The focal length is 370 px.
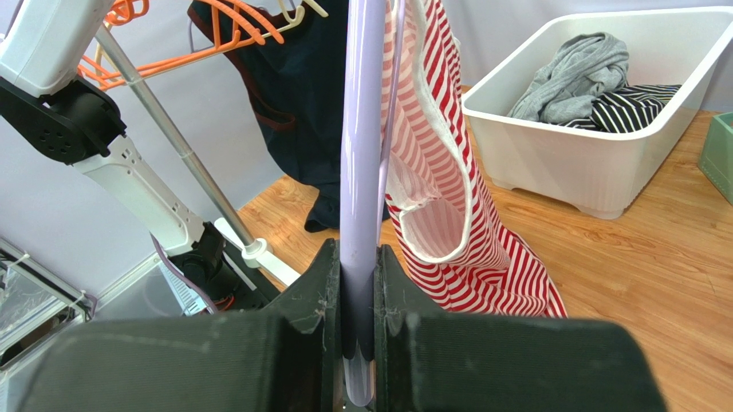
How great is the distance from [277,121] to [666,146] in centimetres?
65.3

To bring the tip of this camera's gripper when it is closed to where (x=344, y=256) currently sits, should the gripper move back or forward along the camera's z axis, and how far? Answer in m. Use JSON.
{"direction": "back", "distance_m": 0.035}

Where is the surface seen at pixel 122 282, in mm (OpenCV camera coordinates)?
(-559, 181, 853)

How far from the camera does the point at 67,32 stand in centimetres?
37.8

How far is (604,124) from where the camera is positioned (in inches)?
20.10

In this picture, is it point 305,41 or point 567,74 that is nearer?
point 567,74

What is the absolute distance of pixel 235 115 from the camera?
0.914 metres

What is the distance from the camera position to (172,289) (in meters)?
0.777

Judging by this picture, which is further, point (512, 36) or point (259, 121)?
point (512, 36)

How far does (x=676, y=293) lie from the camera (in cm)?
43.8

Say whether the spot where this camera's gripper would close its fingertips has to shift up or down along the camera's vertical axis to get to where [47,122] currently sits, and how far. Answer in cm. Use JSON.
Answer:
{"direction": "up", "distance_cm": 11.3}

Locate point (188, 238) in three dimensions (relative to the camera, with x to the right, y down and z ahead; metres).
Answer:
(-0.273, 0.053, 0.578)

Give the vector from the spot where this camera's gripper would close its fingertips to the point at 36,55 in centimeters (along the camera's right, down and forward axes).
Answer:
(-34.8, -17.7, 24.2)

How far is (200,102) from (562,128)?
75.4 cm

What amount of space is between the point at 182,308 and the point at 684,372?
77.2 cm

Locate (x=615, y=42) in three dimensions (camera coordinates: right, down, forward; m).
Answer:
(0.384, -0.246, 0.554)

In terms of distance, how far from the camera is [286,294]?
0.088m

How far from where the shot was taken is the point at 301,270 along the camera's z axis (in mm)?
688

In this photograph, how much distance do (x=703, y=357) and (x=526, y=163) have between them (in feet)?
0.999

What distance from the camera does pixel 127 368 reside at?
31 mm

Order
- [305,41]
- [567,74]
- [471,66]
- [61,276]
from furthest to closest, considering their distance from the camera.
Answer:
[471,66] > [61,276] > [305,41] > [567,74]

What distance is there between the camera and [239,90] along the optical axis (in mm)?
902

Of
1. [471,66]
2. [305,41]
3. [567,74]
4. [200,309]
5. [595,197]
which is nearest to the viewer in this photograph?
[595,197]

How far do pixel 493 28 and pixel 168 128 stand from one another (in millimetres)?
712

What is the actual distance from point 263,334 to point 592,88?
65.4 centimetres

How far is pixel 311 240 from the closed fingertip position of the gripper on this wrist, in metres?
0.602
